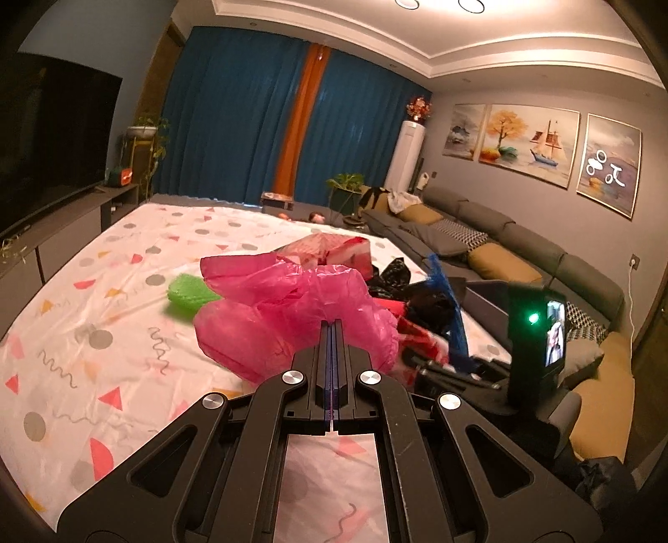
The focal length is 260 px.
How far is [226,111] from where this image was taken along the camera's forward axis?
259.7 centimetres

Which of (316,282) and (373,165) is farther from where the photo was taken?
(373,165)

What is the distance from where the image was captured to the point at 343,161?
10.924ft

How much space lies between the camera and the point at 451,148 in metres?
2.804

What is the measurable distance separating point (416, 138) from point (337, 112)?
3.791 feet

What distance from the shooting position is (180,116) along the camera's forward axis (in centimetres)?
242.2

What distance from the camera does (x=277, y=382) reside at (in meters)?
0.076

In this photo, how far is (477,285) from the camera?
1.814 feet

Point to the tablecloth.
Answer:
(105, 293)

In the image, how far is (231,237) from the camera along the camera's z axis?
1.713 ft

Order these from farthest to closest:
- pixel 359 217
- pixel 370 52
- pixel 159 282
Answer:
pixel 370 52
pixel 359 217
pixel 159 282

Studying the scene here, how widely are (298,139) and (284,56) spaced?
48.71 inches

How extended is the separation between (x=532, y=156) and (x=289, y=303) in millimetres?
2732

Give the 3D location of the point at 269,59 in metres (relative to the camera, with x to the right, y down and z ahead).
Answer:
(-0.801, -2.686, 2.411)

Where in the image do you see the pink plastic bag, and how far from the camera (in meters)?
[292, 318], 0.127 meters

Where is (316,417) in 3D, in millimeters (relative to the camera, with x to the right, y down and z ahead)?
(-4, 45, 67)

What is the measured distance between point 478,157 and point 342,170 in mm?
1827

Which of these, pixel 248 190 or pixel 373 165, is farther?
pixel 373 165

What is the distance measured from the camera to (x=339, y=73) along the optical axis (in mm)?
2735
